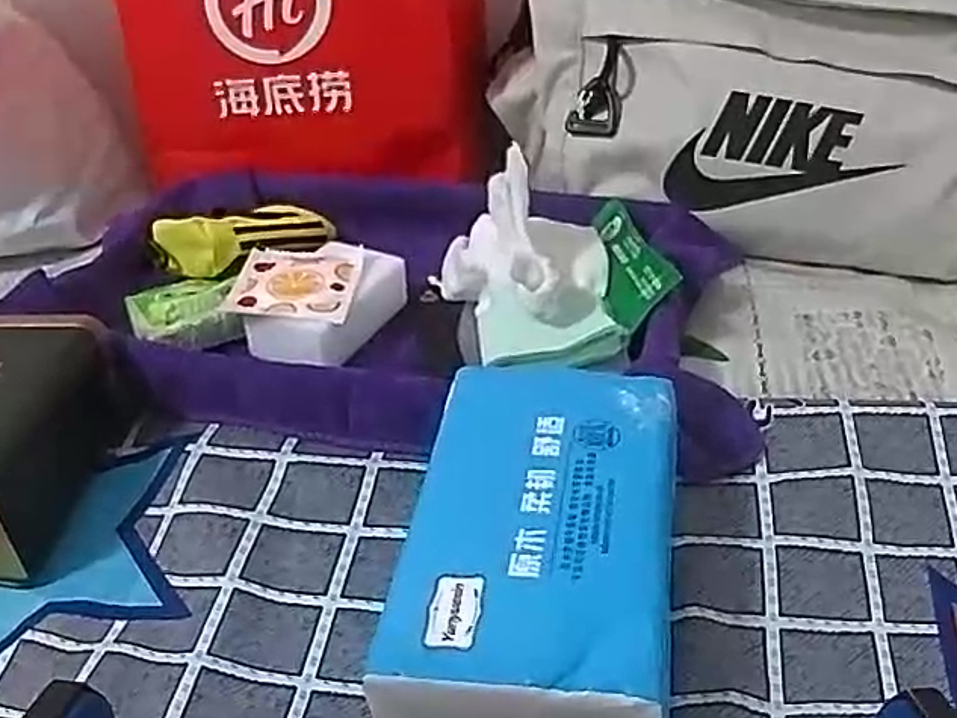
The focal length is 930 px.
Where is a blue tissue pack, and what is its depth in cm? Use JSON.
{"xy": [520, 640], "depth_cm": 26.6}
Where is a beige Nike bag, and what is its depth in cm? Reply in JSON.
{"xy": [823, 121], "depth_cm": 50.2}
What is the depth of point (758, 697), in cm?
30.9
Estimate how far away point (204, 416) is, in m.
0.439
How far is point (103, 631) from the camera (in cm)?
34.4
